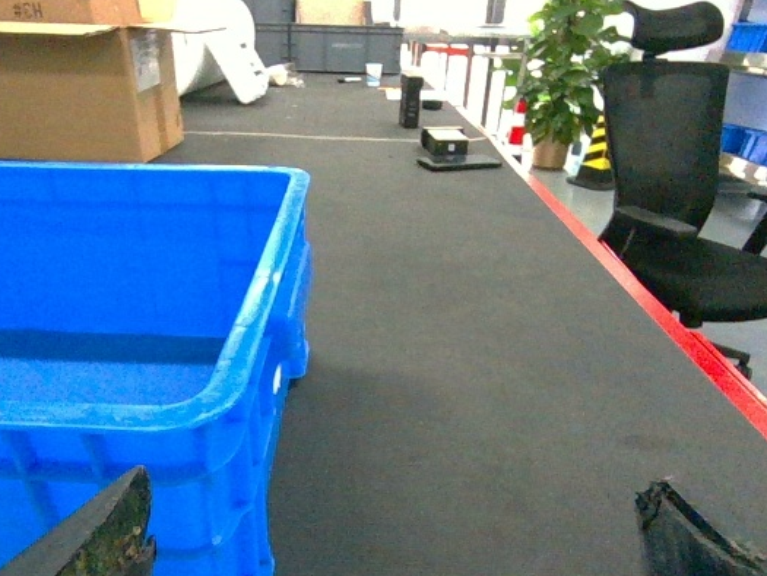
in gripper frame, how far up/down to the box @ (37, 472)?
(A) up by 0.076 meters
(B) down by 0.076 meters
(B) down by 0.076 meters

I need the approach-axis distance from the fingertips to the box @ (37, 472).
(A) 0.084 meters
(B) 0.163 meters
(A) 0.084 meters

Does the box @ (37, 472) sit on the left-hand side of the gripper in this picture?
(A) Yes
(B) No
(A) Yes

